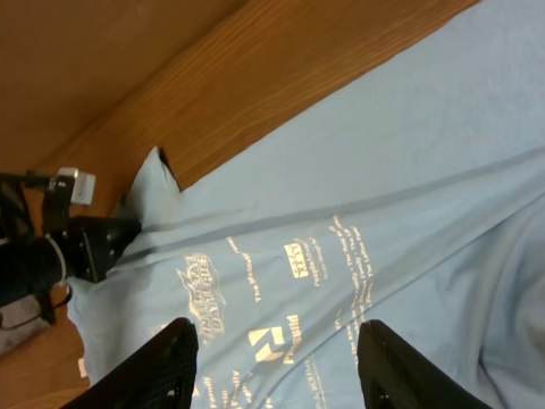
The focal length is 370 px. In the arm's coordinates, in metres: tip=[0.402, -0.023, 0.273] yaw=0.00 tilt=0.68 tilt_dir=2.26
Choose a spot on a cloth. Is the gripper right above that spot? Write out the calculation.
Cloth: at (421, 211)
Going straight down, the gripper lands at: (413, 262)
Error right in the picture ≈ 0.008 m
Error up in the picture ≈ 0.047 m
Picture right, in the arm's axes = (cos(yaw), sin(yaw)) = (cos(0.00), sin(0.00)) = (1.000, 0.000)
Picture up, in the arm's axes = (-sin(yaw), cos(yaw)) = (0.000, 1.000)
Move = error right × picture right + error up × picture up = 0.008 × (1.000, 0.000) + 0.047 × (0.000, 1.000) = (0.008, 0.047) m
Goal = tip + move = (0.402, -0.023) + (0.008, 0.047) = (0.410, 0.024) m
Distance to move = √(0.008² + 0.047²) = 0.048 m
Lined up (within 0.02 m)? 0.048 ≥ 0.02, so no
